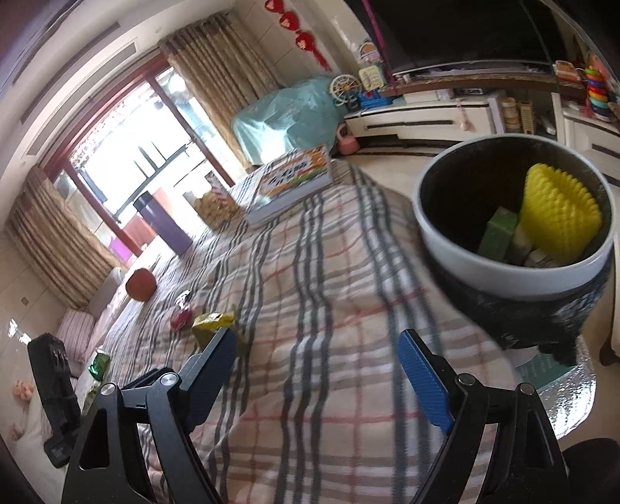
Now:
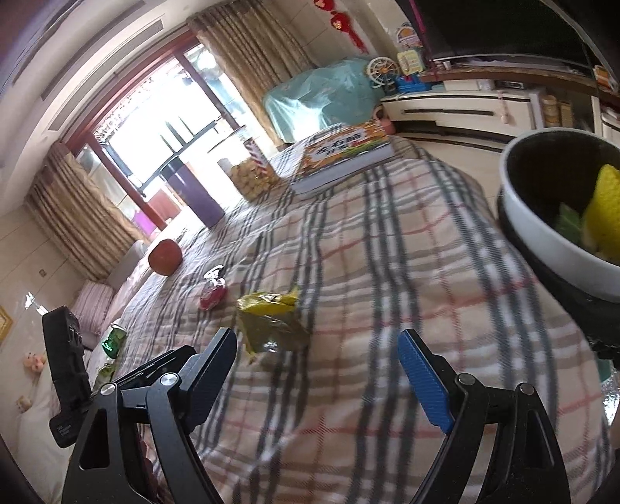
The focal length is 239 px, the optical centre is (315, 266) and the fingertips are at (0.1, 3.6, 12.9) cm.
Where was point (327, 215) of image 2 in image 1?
[270, 243]
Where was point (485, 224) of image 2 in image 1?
[389, 244]
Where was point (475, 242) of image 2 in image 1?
[378, 261]
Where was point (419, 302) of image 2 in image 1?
[333, 314]
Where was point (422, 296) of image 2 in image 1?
[336, 309]
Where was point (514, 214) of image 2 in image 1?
[422, 230]
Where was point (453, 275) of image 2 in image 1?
[358, 290]
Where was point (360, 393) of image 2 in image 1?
[282, 388]
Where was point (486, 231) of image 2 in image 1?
[388, 250]
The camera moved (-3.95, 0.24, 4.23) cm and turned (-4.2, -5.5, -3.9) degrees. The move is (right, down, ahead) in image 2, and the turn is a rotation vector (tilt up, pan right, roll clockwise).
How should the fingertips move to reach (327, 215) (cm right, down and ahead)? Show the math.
Match in image 1: (270, 243)
Lens distortion: small
With the camera's turn undone = (270, 243) rotated by (4.2, 5.5, 3.9) degrees = (295, 223)
Shift in x = 295 - 327 = -32 px
Pixels from centre = 295 - 315 = -20 px
Depth = (focal length × move right - pixels from centre × move ahead) / shift = (239 × (-3.95) - (-20) × 4.23) / (-32) = (-944.05 - (-84.6)) / (-32) = -859.45 / (-32) = 26.9 cm
Right of the camera = (x - centre x) × depth / focal length = (327 - 315) × 26.9 / 239 = 1.4 cm
Down from the camera = (y - centre y) × depth / focal length = (215 - 266) × 26.9 / 239 = -5.7 cm
Offset = (right, down, depth) - fingertips = (1.4, -5.7, 26.9) - (0.1, 3.6, 12.9) = (1.3, -9.3, 14.0) cm
Would the fingertips close on that exact spot? no
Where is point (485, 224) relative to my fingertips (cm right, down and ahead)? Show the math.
Match in image 1: (389, 244)
Lens distortion: too large to triangulate
Estimated depth ≈ 13.1 cm
Right of the camera ≈ 11.6 cm
Down from the camera ≈ -2.9 cm
Offset = (right, down, depth) - fingertips = (11.6, -2.9, 13.1) - (0.1, 3.6, 12.9) = (11.5, -6.5, 0.2) cm
Would the fingertips close on that exact spot? no
